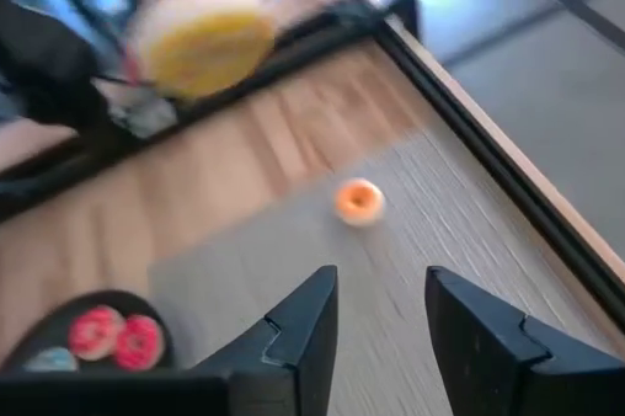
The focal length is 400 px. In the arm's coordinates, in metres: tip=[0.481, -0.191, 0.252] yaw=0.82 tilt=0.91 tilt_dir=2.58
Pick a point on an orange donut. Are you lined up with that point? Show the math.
Orange donut: pixel (359, 202)
Spot straight below the gripper: (439, 399)
Offset right in the picture ≈ -0.059 m
Offset up in the picture ≈ 0.182 m
Picture right, in the arm's axes = (cos(yaw), sin(yaw)) = (cos(0.82), sin(0.82)) = (0.682, 0.731)
Picture up, in the arm's axes = (-sin(yaw), cos(yaw)) = (-0.731, 0.682)
Move = offset right × picture right + offset up × picture up = -0.059 × (0.682, 0.731) + 0.182 × (-0.731, 0.682) = (-0.173, 0.081) m
New position = tip + move = (0.481, -0.191) + (-0.173, 0.081) = (0.308, -0.110) m
Length of the move = √((-0.173)² + 0.081²) = 0.191 m
Lined up (within 0.02 m)? 0.191 ≥ 0.02, so no
